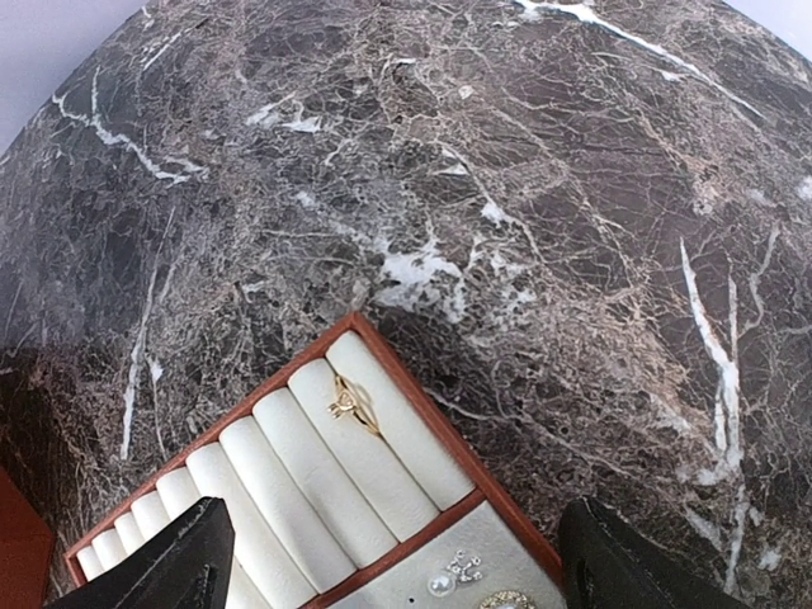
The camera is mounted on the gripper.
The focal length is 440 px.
remaining TCP advance to the jewelry box at (362, 504) (cm): 1.1
sideways move to the jewelry box at (362, 504) (cm; positive means right): -0.9
